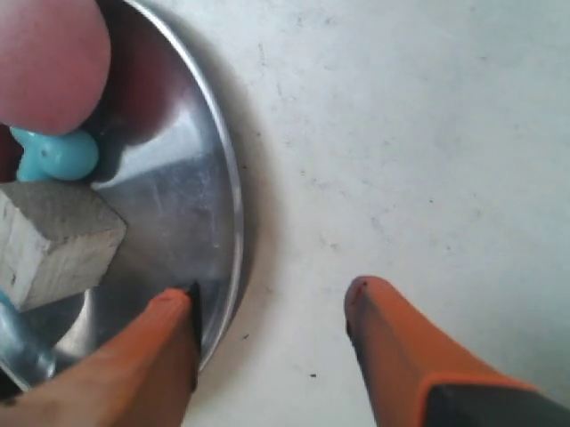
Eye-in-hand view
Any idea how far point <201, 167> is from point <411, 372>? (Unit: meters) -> Just about 0.170 meters.
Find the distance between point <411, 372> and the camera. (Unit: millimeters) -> Around 81 millimeters.
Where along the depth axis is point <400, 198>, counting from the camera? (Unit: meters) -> It's 0.188 meters away.
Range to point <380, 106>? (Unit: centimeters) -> 18.9 centimeters, roughly.
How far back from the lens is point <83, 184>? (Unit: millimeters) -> Around 263 millimeters.
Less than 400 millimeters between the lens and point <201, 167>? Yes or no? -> yes
